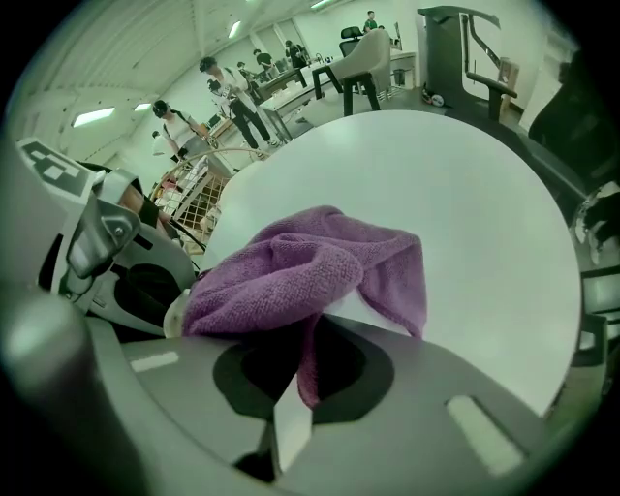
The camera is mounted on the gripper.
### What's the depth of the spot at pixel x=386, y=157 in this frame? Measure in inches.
about 5.9 inches

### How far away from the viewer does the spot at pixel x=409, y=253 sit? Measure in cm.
about 10.8 centimeters

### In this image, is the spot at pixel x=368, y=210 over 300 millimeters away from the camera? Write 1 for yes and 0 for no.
0

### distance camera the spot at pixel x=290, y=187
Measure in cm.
about 19.7 centimeters

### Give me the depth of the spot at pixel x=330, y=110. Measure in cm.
about 64.5 centimeters

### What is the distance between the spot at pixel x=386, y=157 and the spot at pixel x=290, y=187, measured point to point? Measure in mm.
about 131 millimeters

